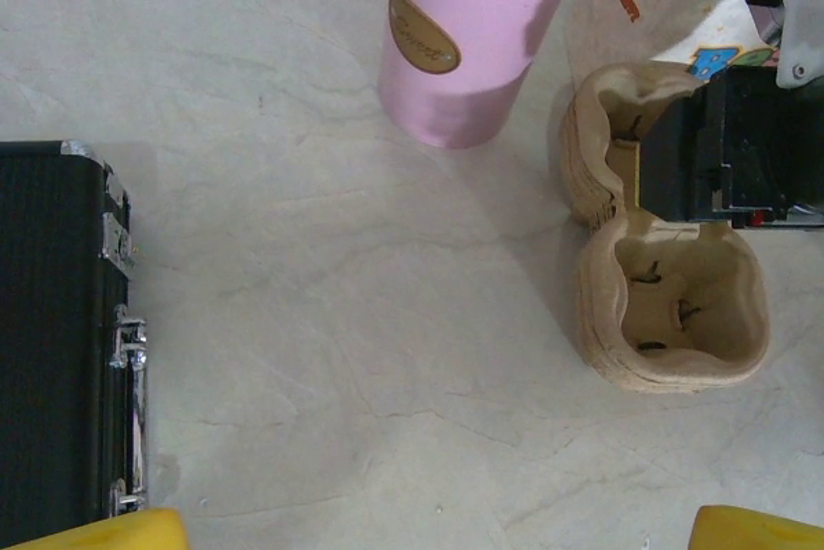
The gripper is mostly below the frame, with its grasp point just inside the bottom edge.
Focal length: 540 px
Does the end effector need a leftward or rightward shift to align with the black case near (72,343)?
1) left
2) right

1) left

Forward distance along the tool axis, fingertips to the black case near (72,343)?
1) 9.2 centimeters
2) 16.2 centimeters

2) 16.2 centimeters

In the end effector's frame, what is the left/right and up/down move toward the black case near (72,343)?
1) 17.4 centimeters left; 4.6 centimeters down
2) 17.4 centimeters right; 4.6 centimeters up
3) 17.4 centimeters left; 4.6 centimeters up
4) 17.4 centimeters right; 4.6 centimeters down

1) 17.4 centimeters left; 4.6 centimeters down

